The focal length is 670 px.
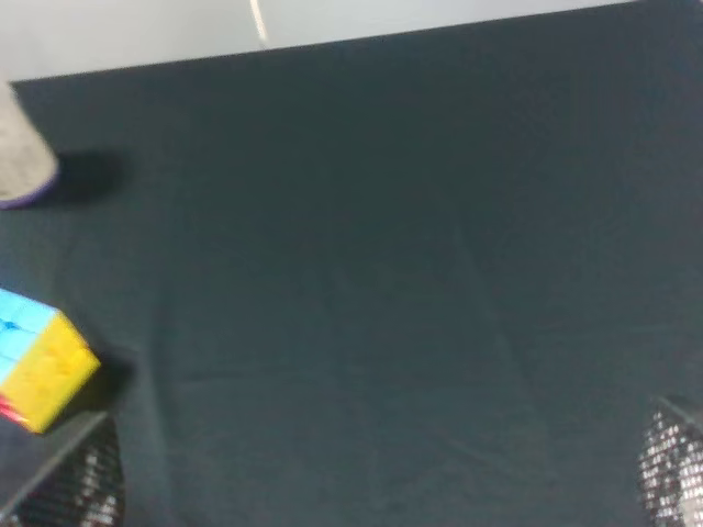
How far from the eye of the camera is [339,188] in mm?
505

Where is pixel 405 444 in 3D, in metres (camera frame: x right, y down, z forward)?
(0.029, 0.100, 0.375)

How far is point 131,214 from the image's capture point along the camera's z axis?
49.3 centimetres

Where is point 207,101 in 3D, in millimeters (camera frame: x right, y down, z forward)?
(-125, -139, 575)

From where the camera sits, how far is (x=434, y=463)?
36.7 cm

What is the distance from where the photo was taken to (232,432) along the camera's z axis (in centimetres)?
38.3

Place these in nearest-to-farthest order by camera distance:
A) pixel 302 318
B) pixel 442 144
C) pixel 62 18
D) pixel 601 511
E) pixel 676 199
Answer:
pixel 601 511 < pixel 302 318 < pixel 676 199 < pixel 442 144 < pixel 62 18

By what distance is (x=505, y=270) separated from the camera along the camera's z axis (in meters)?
0.45

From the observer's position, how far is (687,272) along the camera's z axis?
444mm

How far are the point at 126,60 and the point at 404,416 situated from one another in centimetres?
45.1

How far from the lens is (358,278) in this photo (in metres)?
0.45

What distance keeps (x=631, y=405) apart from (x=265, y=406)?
21.0 centimetres

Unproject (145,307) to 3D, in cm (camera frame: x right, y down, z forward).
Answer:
(-13.6, 2.8, 44.0)

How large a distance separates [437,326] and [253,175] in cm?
19.4

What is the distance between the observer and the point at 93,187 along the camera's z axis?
513 millimetres

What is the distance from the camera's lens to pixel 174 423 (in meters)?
0.39

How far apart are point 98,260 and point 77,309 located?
4.1 cm

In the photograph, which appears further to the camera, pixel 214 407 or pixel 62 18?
pixel 62 18

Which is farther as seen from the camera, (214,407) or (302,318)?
(302,318)

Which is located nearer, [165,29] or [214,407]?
[214,407]

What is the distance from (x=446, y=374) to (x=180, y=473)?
0.528 feet

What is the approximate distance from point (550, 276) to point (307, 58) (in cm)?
31.0

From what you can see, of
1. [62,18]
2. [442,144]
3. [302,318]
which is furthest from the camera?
[62,18]
